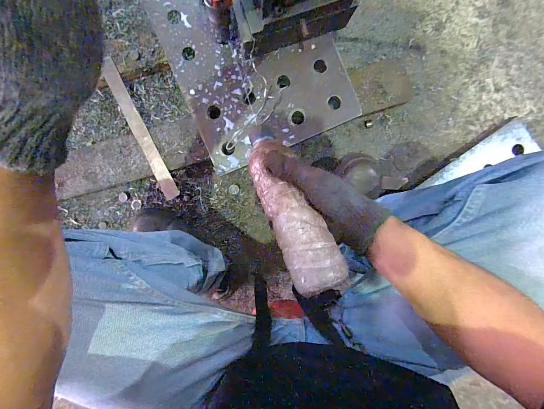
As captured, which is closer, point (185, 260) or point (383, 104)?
point (185, 260)

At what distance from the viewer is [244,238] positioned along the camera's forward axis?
2.164 ft

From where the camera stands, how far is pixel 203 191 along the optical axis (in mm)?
638

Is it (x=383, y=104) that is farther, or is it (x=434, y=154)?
(x=434, y=154)

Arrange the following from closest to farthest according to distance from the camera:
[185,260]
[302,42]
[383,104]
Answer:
[185,260] → [302,42] → [383,104]

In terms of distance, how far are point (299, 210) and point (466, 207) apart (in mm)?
182

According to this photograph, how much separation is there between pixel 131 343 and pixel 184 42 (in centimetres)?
51.4

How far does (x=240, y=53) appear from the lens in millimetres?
526

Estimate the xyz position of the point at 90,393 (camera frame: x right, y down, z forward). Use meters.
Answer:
(-0.170, 0.176, 0.256)

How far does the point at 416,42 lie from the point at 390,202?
41.5 cm

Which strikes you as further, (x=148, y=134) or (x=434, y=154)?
(x=434, y=154)

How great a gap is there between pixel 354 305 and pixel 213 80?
1.493 ft

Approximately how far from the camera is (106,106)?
605mm

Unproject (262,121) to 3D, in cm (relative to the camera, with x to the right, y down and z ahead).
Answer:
(-2.1, -16.1, 54.4)

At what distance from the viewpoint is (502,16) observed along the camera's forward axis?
0.666m

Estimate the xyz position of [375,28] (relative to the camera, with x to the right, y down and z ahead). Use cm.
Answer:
(22.8, -39.3, 64.5)

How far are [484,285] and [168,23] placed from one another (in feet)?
2.036

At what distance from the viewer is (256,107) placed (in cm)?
54.1

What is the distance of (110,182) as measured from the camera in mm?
585

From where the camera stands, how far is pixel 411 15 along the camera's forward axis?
65.0cm

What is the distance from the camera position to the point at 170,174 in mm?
593

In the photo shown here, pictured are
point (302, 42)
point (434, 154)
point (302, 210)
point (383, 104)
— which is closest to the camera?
point (302, 210)

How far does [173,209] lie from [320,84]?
1.319 feet
